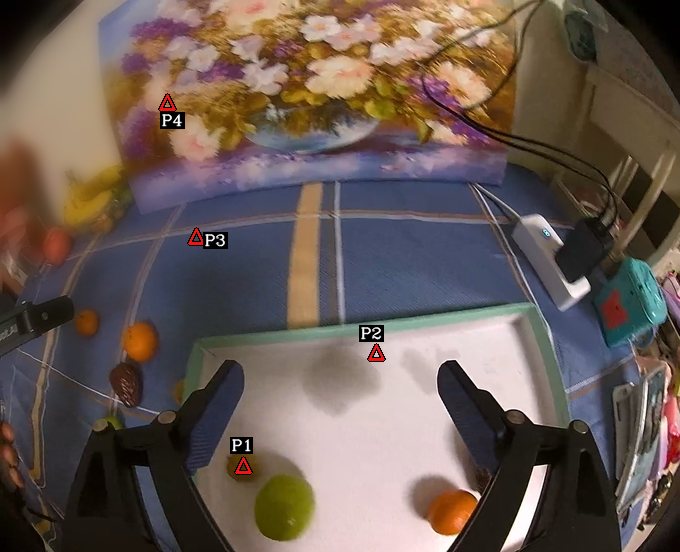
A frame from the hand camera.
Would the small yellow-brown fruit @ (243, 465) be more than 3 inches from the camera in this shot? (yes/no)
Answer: yes
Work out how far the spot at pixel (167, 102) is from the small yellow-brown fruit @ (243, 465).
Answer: around 16.2 inches
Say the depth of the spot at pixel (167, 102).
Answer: around 8.7 inches
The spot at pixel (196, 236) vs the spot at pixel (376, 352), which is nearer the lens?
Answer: the spot at pixel (376, 352)
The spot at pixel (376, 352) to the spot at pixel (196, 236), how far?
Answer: around 9.9 inches
